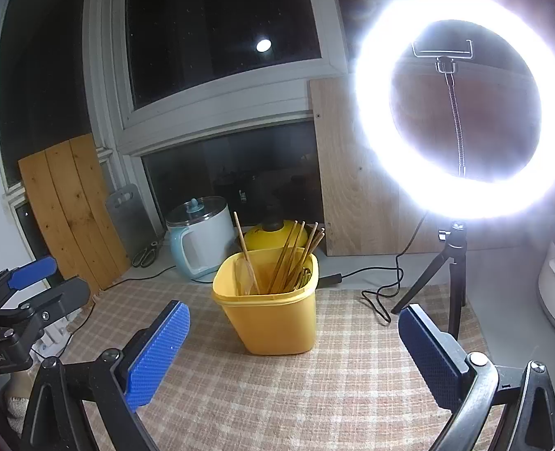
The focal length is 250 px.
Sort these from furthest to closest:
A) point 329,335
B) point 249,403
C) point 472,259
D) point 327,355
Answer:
point 472,259 > point 329,335 > point 327,355 > point 249,403

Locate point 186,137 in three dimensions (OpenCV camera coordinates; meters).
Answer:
(-0.258, -0.247, 0.648)

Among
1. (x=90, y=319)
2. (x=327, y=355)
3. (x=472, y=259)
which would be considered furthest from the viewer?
(x=90, y=319)

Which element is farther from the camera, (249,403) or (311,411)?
(249,403)

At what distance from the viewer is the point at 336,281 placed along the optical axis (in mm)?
498

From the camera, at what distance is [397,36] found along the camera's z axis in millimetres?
202

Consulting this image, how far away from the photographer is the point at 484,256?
45.8 cm

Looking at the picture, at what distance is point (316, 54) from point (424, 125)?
11.52 inches

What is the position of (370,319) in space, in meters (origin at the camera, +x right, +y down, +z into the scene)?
(0.161, 0.165, 0.400)

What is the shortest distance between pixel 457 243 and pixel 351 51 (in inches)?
18.87

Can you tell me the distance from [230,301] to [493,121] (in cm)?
64.2

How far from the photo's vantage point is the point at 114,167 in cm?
71.2

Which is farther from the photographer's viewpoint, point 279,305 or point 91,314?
point 91,314

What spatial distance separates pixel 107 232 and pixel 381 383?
2.604 feet

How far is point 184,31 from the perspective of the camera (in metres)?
0.519

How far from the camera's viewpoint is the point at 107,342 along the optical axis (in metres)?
0.427

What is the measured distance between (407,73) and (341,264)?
18.09 inches

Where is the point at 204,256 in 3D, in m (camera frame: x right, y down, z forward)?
(-0.179, 0.075, 0.598)

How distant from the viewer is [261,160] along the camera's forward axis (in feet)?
2.237

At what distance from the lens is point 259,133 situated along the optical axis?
25.43 inches

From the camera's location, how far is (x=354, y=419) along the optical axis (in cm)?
24.6

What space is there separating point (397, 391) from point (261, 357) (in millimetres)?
218

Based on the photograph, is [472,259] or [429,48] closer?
[429,48]
